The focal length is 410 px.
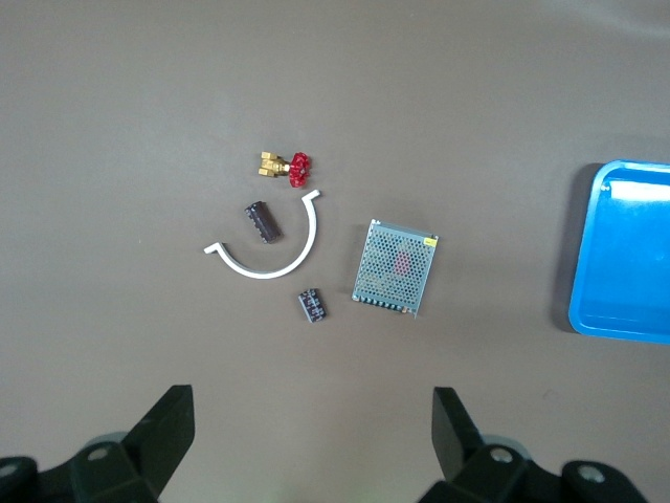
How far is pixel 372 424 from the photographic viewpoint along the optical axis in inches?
26.68

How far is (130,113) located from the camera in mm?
623

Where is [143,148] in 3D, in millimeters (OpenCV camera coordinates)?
(-304, -168, 630)

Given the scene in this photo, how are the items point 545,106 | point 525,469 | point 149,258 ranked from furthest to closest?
point 149,258
point 545,106
point 525,469

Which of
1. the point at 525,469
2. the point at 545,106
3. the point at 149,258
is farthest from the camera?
the point at 149,258

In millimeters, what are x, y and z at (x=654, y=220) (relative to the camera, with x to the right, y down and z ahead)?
(484, -54, 615)

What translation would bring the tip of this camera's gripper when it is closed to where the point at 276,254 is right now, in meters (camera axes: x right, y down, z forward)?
(-0.087, -0.065, 0.481)

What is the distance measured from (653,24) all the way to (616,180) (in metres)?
0.22

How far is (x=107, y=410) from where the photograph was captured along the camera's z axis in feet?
2.27

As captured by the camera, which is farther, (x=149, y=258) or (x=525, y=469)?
(x=149, y=258)

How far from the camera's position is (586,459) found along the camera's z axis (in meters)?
0.67

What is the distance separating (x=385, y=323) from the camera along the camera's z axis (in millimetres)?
654

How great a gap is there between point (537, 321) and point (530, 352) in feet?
0.17

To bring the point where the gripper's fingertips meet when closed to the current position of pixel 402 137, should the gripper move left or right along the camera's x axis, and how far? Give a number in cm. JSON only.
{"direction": "right", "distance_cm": 10.8}

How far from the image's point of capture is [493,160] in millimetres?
614

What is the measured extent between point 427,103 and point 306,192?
22.7cm

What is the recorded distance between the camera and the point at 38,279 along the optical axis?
66.4 centimetres

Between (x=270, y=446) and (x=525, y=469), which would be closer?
(x=525, y=469)

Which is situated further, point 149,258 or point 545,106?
point 149,258

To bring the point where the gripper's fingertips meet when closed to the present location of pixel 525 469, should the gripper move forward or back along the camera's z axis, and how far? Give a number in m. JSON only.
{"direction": "back", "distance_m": 0.065}

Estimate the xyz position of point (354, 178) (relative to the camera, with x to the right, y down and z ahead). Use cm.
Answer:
(2.5, -11.9, 62.5)

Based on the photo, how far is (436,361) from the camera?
2.163 feet

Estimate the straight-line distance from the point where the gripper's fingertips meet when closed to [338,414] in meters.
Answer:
0.55

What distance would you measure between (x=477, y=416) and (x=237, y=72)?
2.190 feet

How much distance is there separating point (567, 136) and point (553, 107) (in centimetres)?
4.9

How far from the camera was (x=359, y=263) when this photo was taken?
643mm

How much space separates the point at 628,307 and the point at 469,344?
255mm
